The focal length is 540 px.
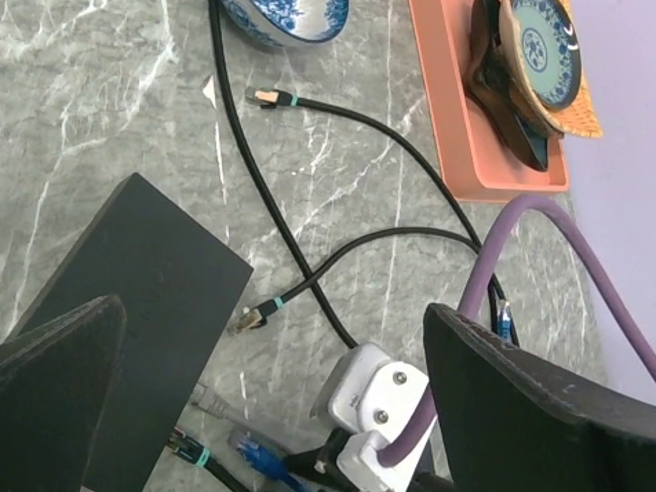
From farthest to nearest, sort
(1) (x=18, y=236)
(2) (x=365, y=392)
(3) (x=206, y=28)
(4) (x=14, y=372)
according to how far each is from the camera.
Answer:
1. (3) (x=206, y=28)
2. (1) (x=18, y=236)
3. (2) (x=365, y=392)
4. (4) (x=14, y=372)

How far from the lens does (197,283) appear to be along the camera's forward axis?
0.32 metres

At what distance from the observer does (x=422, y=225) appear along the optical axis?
21.01 inches

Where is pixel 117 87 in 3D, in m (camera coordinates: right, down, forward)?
(-0.136, -0.102, 0.339)

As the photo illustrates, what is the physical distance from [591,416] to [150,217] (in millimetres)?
278

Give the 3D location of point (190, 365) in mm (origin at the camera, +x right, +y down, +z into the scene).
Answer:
(-80, 70, 310)

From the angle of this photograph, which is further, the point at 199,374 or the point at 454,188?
the point at 454,188

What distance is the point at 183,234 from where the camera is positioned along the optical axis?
1.062 ft

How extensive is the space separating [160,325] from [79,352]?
0.625ft

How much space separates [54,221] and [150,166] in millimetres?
73

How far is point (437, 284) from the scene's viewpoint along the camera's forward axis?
1.746 feet

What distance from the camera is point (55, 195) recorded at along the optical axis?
11.76 inches

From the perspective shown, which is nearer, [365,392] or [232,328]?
[365,392]

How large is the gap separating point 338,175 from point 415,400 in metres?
0.27

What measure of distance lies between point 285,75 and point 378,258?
17.5 cm

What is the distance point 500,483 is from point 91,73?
329 millimetres

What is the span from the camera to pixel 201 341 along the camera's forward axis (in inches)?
12.51

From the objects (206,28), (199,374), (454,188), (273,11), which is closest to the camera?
(199,374)

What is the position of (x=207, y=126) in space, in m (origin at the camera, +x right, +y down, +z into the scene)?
(-0.087, -0.086, 0.381)

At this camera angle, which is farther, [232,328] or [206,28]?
[206,28]

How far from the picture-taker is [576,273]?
757 millimetres

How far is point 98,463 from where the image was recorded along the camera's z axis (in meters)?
0.26

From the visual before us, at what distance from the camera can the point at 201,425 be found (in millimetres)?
334
